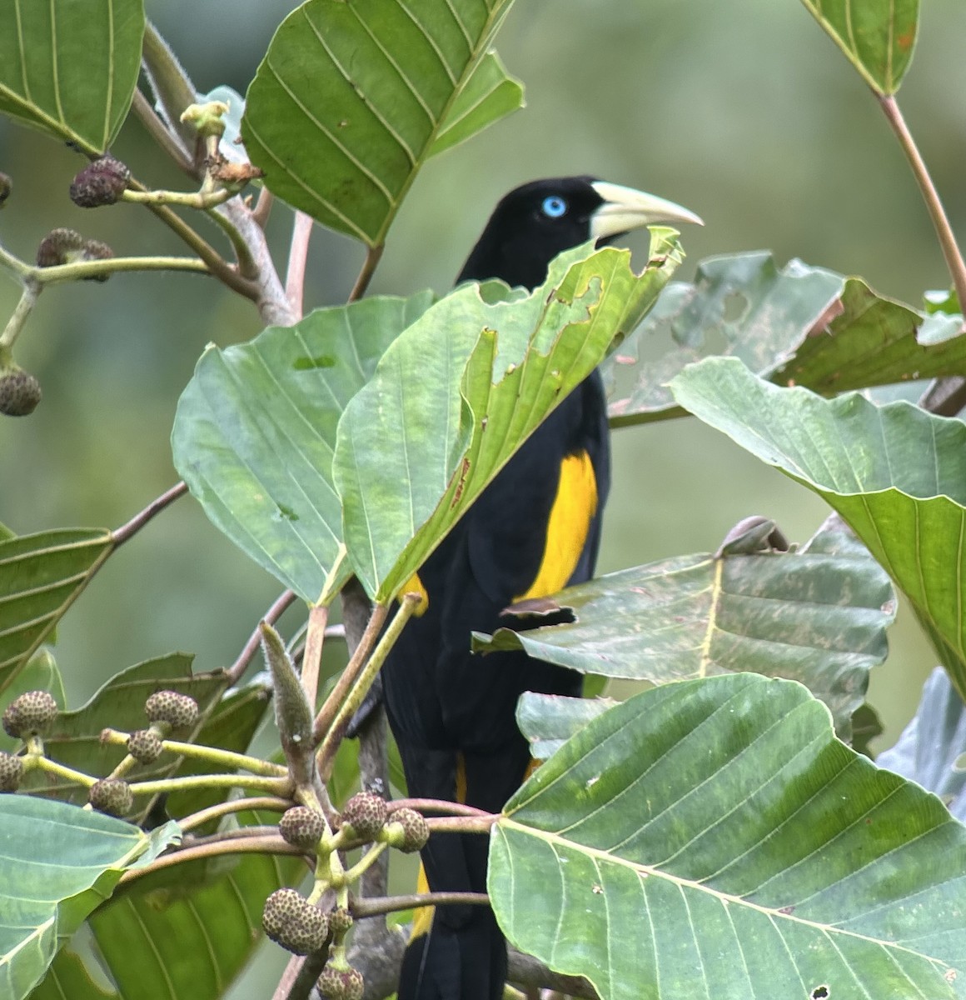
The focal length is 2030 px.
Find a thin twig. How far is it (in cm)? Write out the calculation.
Pixel: (214, 852)
Edges: (121, 876), (300, 848)
Apparent size = sqrt((300 - 121)**2 + (876 - 848)**2) = 181 px
Actual size ~ 5.4 cm
Depth = focal length * actual size / apparent size = 2030 * 5.4 / 181 = 60.6 cm
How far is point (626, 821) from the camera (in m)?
0.610
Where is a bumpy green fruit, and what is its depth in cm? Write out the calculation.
Pixel: (294, 922)
Edges: (266, 899), (321, 945)
Apparent size = sqrt((321 - 266)**2 + (945 - 899)**2) = 72 px
Actual size ~ 2.0 cm
Depth = focal length * actual size / apparent size = 2030 * 2.0 / 72 = 56.4 cm
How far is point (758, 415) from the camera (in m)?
0.690
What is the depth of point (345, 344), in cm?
81.7
